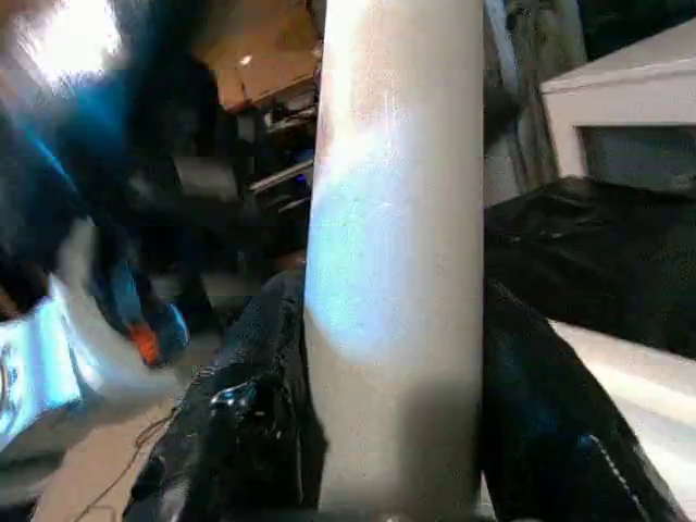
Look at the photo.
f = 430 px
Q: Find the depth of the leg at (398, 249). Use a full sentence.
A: The picture puts the leg at (398, 249) at a depth of 0.083 m.
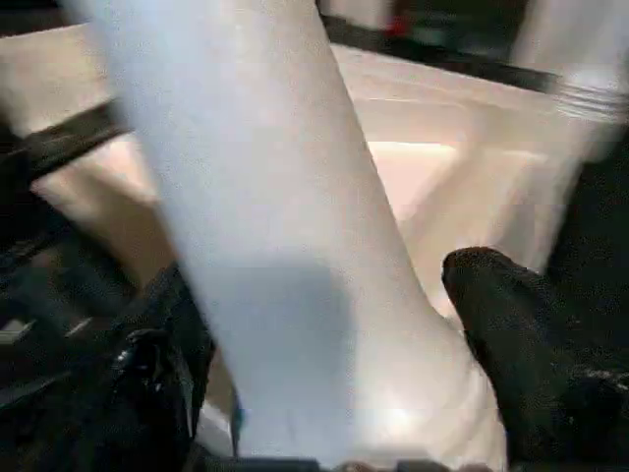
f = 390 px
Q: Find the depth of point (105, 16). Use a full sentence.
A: The picture puts point (105, 16) at a depth of 0.065 m.
